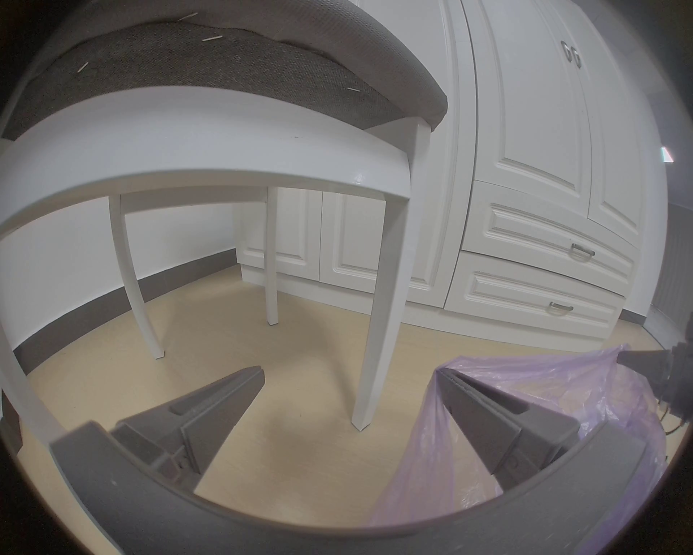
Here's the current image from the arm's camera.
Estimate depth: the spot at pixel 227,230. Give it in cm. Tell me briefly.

The camera sees the spot at pixel 227,230 at a depth of 84.6cm.

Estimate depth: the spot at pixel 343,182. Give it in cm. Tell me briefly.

The camera sees the spot at pixel 343,182 at a depth of 9.6cm.

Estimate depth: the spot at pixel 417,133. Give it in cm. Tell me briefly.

The camera sees the spot at pixel 417,133 at a depth of 12.0cm.

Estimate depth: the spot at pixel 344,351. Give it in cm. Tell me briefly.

The camera sees the spot at pixel 344,351 at a depth of 45.2cm.

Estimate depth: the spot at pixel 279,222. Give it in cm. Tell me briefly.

The camera sees the spot at pixel 279,222 at a depth of 59.7cm.

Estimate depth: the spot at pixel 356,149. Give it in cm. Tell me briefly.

The camera sees the spot at pixel 356,149 at a depth of 9.4cm.

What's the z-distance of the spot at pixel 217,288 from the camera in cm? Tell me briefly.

The z-distance from the camera to the spot at pixel 217,288 is 68.9cm.

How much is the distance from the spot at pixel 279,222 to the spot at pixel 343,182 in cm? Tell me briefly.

The distance separating the spot at pixel 279,222 and the spot at pixel 343,182 is roughly 56.5cm.

